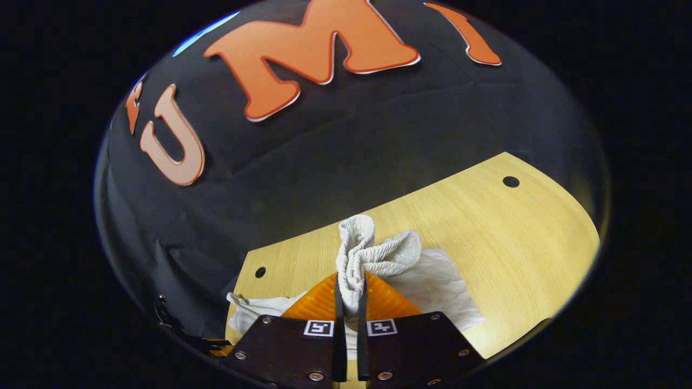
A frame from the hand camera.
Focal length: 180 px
**Question:** Checking: how far is the point at (472, 92) from my camera right now? Tell me briefly.
**Answer:** I'd say 0.231 metres.

**Question:** How far does the camera sit from the point at (285, 320)? Tell me briefly.
**Answer:** 0.058 metres.

**Question:** The point at (306, 322) — depth? Tell me briefly.
**Answer:** It's about 0.058 metres away.

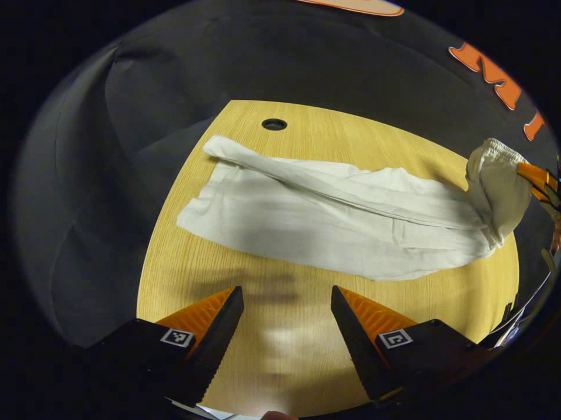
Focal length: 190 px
**Question:** Checking: how far is the wooden table located at (287, 350) from my camera right now? Tell me briefly.
**Answer:** I'd say 0.142 metres.

**Question:** How far does the camera sit from the point at (256, 321)? Tell me briefly.
**Answer:** 0.158 metres.

**Question:** The point at (159, 236) — depth? Tell me briefly.
**Answer:** It's about 0.197 metres away.

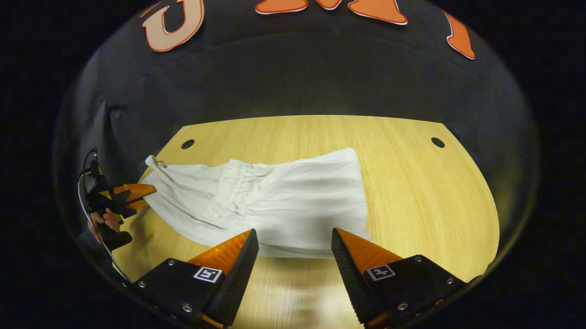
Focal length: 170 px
**Question:** Checking: how far is the table located at (422, 189) from my camera right now? Tell me briefly.
**Answer:** I'd say 0.294 metres.

**Question:** How far does the camera sit from the point at (247, 264)? Tell me briefly.
**Answer:** 0.101 metres.

**Question:** The point at (187, 255) — depth? Tell me briefly.
**Answer:** It's about 0.217 metres away.

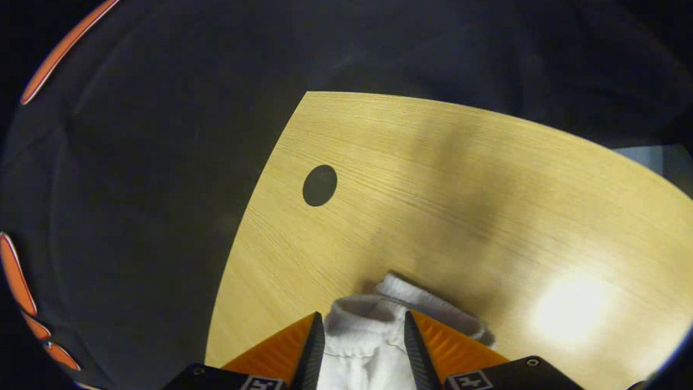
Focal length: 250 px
**Question:** Checking: how far is the waistband located at (400, 298) from my camera right now? Tell me briefly.
**Answer:** I'd say 0.178 metres.

**Question:** How far does the camera sit from the point at (504, 49)? Tell me briefly.
**Answer:** 0.326 metres.

**Question:** The point at (454, 274) — depth? Tell me briefly.
**Answer:** It's about 0.171 metres away.

